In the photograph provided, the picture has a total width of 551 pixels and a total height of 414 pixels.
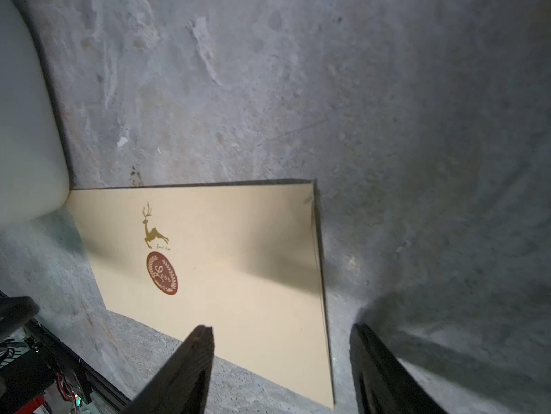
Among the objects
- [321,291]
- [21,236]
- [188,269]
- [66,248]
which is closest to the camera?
[321,291]

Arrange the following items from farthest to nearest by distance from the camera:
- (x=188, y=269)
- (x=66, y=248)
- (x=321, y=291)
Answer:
(x=66, y=248) → (x=188, y=269) → (x=321, y=291)

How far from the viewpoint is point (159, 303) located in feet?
0.55

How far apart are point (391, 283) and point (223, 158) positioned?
0.268 feet

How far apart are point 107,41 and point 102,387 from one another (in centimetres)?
37.6

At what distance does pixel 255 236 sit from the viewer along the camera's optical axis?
107mm

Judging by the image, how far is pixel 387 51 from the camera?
0.209ft

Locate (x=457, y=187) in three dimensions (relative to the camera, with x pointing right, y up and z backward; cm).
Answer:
(5.3, 0.5, -6.7)

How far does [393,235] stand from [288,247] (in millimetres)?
41

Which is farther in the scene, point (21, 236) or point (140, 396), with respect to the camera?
point (21, 236)

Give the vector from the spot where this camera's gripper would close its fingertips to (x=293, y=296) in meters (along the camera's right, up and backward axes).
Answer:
(0.007, 0.011, -0.013)

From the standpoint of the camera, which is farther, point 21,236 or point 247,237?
point 21,236

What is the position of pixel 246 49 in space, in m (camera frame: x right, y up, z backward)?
(-0.010, 0.052, -0.082)

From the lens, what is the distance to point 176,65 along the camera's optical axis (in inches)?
3.82

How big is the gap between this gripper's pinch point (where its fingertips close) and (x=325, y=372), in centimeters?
4.1

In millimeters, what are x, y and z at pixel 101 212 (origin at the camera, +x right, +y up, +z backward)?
(-123, -3, -164)

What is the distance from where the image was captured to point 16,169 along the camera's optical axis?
0.473ft

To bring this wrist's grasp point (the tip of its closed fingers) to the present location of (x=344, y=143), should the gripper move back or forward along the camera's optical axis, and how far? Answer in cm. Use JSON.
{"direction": "back", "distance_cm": 1.9}

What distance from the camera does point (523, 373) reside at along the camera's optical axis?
7.5 centimetres

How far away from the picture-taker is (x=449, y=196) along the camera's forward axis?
6.8 cm

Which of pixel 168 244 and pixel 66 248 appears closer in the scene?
pixel 168 244

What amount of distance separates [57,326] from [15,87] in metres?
0.31

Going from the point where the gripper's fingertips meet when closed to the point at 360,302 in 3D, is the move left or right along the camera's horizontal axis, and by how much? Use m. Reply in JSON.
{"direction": "right", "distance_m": 0.033}

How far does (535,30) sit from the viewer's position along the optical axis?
0.05m

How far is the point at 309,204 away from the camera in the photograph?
8.9cm

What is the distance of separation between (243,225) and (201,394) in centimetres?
6.3
